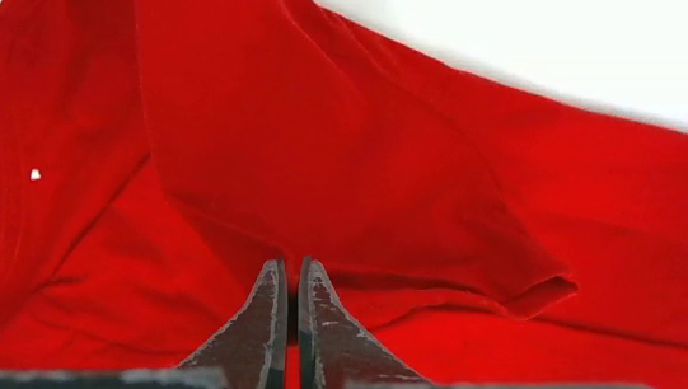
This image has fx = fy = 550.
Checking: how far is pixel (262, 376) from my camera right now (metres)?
I'd estimate 0.073 metres.
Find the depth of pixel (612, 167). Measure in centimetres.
Pixel (612, 167) sits about 33.3 centimetres away.
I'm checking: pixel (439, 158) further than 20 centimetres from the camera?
Yes
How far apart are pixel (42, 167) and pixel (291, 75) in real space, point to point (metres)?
0.121 metres
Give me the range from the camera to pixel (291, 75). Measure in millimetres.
244 millimetres or so.
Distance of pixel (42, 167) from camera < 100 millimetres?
No
